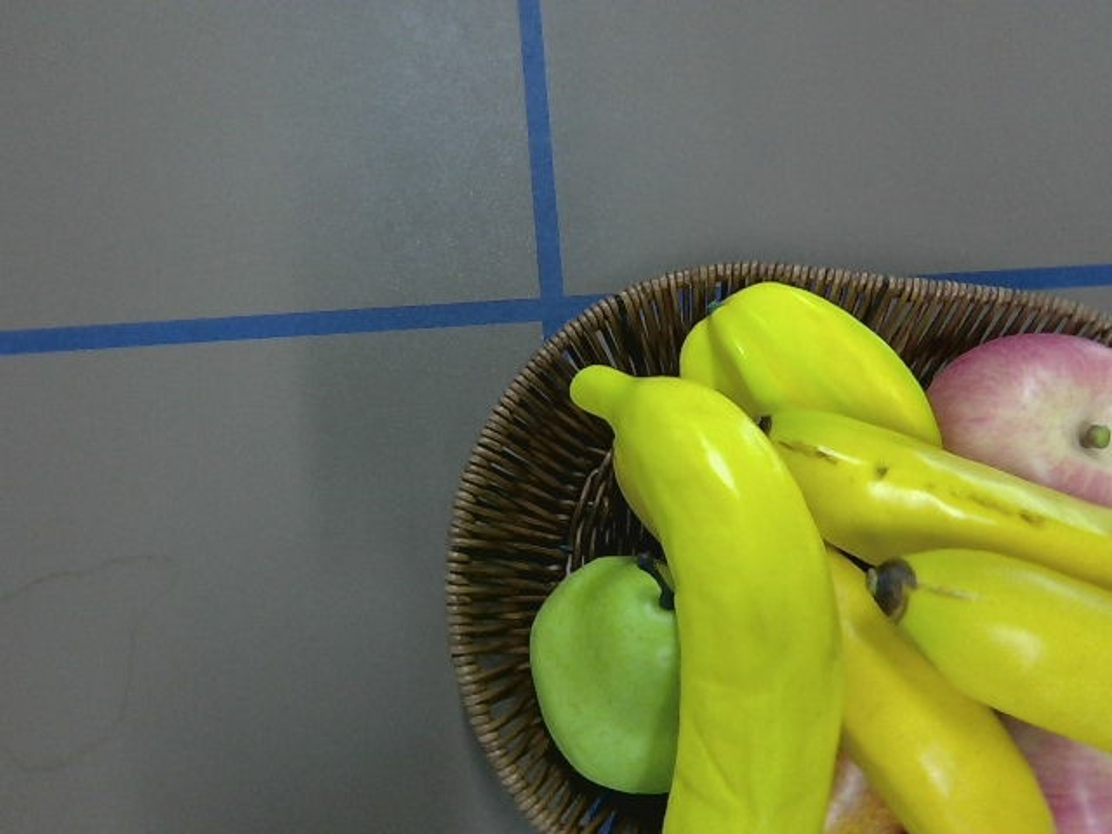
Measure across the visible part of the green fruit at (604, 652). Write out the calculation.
True size ≈ 6.3 cm
Edge pixels: (604, 556), (604, 786)
Size in pixels = 786 - 556 = 230 px
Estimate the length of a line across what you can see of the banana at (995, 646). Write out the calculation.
True size ≈ 3.2 cm
Edge pixels: (976, 699), (1027, 564)
Size in pixels = √((1027 - 976)² + (699 - 564)²) = 144 px
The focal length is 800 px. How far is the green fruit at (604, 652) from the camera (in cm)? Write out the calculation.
Distance = focal length × true size / size in pixels = 800 × 6.3 / 230 = 21.9 cm
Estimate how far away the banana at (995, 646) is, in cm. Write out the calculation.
Distance = focal length × true size / size in pixels = 800 × 3.2 / 144 = 17.8 cm
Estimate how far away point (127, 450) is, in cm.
30.0
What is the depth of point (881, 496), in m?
0.200
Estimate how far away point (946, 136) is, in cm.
34.1
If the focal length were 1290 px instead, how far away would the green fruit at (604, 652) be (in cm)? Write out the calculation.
Distance = focal length × true size / size in pixels = 1290 × 6.3 / 230 = 35.3 cm
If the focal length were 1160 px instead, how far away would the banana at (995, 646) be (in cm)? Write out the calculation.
Distance = focal length × true size / size in pixels = 1160 × 3.2 / 144 = 25.8 cm
